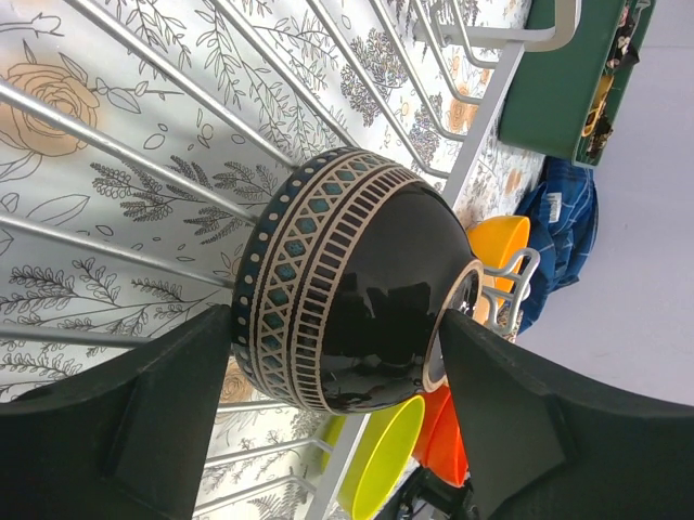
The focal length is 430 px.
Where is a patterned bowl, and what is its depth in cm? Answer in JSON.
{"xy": [358, 259], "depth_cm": 12.3}
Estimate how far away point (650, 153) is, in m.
0.734
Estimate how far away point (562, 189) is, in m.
0.712
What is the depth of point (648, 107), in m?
0.727
